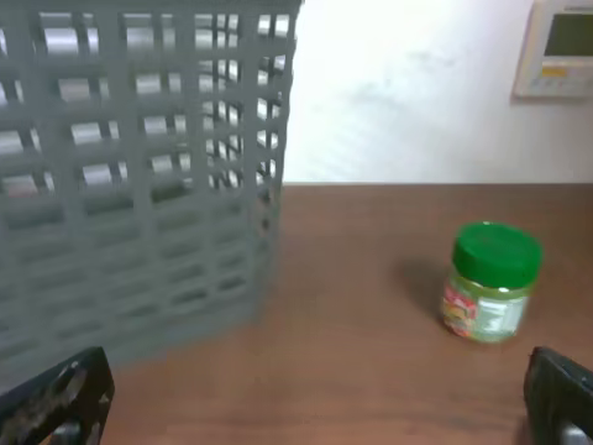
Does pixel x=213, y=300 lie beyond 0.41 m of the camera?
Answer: No.
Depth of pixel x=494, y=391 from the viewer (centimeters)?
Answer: Around 29.0 cm.
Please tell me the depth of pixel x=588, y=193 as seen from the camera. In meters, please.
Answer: 0.601 m, roughly.
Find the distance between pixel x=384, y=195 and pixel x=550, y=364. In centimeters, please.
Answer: Around 52.6 cm, point to point.
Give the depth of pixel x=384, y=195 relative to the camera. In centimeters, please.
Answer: Maybe 59.4 cm.
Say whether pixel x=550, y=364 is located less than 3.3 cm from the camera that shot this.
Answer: No.
